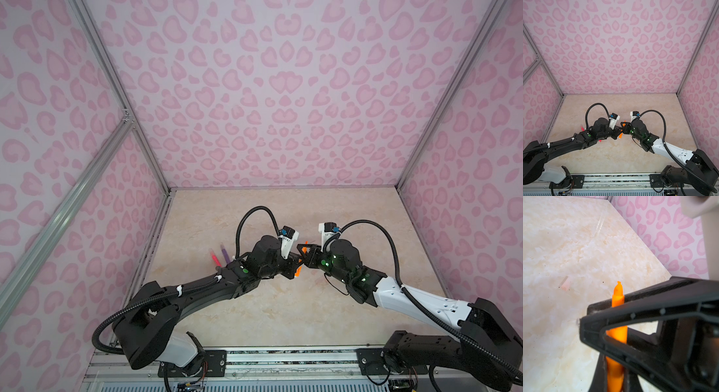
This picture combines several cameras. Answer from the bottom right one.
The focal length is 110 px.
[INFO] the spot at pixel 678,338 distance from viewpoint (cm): 6.9
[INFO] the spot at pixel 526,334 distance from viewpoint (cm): 18.6
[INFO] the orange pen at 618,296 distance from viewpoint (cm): 7.1
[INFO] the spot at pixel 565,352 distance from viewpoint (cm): 20.5
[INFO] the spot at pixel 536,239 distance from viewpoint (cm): 27.5
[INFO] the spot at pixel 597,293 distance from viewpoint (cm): 29.7
